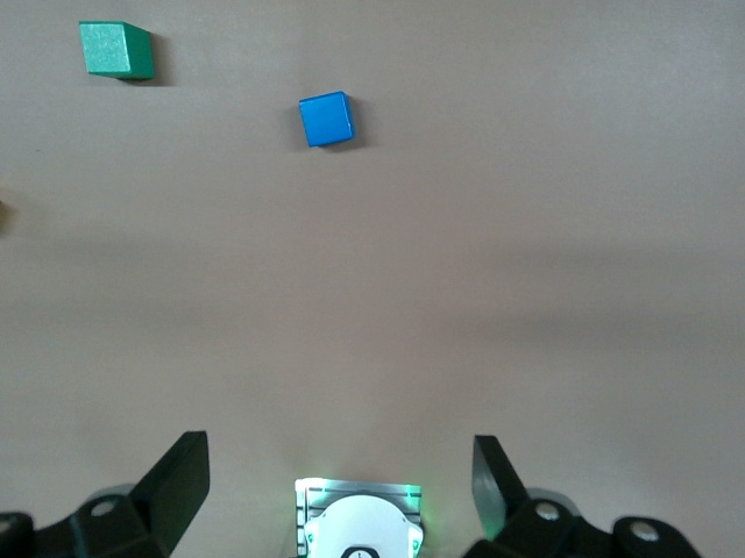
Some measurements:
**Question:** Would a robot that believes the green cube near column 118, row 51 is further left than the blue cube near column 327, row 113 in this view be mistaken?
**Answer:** no

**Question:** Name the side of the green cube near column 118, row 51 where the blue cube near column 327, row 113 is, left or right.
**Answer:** right

